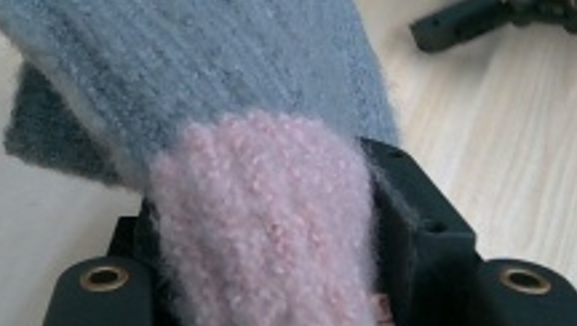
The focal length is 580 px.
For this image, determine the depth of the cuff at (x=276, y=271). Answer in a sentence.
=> The camera is 7.2 cm from the cuff at (x=276, y=271).
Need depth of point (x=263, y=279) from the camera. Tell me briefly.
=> Somewhere near 7.1 cm.
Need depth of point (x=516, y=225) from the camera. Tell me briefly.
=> Around 25.8 cm.
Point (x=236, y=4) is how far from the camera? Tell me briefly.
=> Estimated at 9.1 cm.
